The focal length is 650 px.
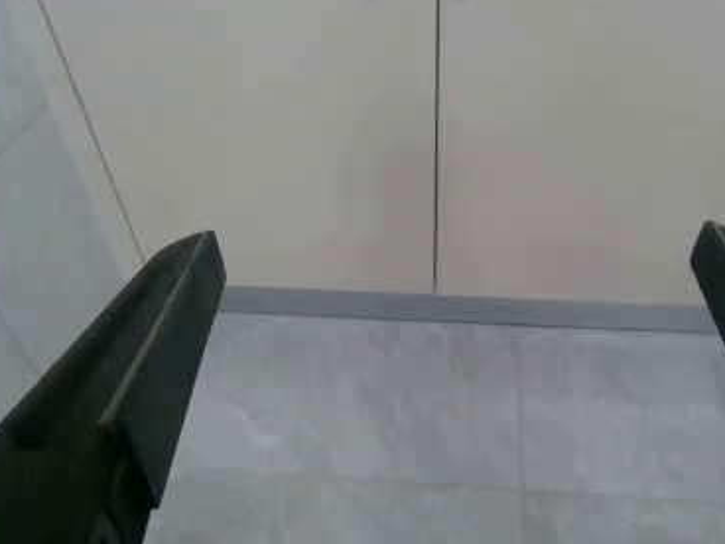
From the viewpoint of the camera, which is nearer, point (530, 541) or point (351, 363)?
point (530, 541)

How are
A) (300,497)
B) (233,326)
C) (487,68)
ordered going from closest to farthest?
(487,68) → (300,497) → (233,326)

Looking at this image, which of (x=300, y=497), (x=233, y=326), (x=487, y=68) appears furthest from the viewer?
(x=233, y=326)

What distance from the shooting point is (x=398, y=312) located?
1.028 meters

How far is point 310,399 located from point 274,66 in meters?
0.477

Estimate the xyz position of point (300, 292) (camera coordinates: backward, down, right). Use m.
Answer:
(-1.026, 0.033, -0.095)

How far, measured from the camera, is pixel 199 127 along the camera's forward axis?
29.65 inches

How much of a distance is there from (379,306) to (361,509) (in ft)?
1.093

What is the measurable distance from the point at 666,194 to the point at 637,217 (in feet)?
0.155

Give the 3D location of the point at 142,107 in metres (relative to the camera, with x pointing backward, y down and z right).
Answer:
(-0.743, -0.186, -0.246)

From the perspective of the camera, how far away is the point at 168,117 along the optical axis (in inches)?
29.51

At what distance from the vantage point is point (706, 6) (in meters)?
0.576

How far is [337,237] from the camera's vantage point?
853 mm

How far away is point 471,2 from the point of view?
0.609m

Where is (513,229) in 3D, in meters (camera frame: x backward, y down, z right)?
(-0.806, -0.054, 0.195)

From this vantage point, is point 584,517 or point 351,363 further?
point 351,363

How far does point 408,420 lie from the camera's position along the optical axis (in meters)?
0.896

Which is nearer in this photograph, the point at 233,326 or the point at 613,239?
the point at 613,239

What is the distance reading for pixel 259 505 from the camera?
816 millimetres

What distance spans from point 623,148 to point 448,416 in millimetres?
430

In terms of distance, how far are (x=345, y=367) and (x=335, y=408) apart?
0.077 m

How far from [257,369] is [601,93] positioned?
62.8cm

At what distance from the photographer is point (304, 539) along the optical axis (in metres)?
0.776
